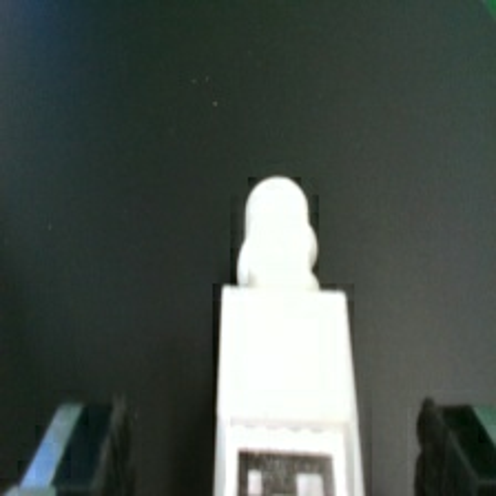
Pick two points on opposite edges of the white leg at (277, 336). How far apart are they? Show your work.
True size ~ 3.0 cm
Edge pixels: (220, 336), (350, 336)
Apparent size = 350 - 220 = 130 px
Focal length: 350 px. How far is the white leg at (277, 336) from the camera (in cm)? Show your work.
Distance = focal length * true size / apparent size = 350 * 3.0 / 130 = 8.1 cm
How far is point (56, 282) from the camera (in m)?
0.121
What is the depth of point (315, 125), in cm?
15.0
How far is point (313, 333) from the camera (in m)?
0.081
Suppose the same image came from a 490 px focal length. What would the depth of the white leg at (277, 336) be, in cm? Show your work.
Distance = focal length * true size / apparent size = 490 * 3.0 / 130 = 11.3 cm
